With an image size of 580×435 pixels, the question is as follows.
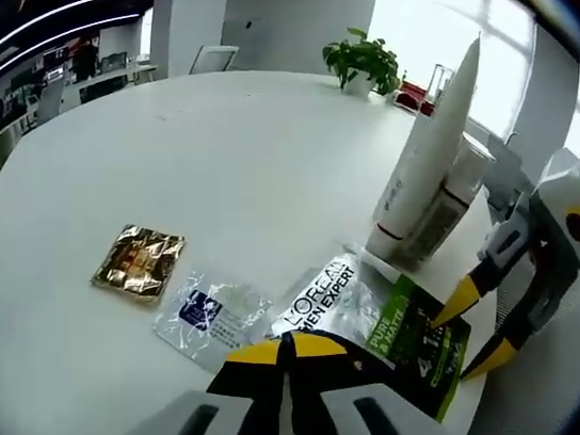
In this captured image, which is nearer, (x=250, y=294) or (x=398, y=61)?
(x=250, y=294)

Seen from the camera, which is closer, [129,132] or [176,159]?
[176,159]

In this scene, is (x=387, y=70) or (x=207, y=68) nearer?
(x=387, y=70)

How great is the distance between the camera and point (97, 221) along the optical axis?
0.154m

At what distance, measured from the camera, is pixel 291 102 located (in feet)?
1.718

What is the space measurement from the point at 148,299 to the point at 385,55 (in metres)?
1.111

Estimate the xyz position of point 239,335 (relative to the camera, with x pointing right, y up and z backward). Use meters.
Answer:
(-0.030, -0.069, -0.118)

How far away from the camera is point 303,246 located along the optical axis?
0.178 metres

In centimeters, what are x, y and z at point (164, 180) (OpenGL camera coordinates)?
(-13.2, 4.1, -21.1)

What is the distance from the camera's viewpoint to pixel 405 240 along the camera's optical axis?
0.538ft

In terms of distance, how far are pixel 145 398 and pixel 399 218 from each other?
201 millimetres

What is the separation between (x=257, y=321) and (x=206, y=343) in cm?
3.5

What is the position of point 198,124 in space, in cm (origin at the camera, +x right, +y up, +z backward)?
(-15.1, 16.0, -33.6)

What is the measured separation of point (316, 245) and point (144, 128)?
352 millimetres

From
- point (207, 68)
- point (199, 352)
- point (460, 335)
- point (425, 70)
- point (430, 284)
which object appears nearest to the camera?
point (199, 352)

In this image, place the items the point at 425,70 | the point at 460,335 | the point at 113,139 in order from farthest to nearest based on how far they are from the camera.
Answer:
the point at 425,70 → the point at 113,139 → the point at 460,335

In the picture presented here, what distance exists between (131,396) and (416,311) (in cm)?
20.3

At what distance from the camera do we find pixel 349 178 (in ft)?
0.900

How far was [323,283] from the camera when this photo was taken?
0.154 metres

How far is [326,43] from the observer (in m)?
1.991

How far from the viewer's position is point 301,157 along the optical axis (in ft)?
0.957

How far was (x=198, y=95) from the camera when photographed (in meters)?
0.496

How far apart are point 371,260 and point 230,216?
12.4cm
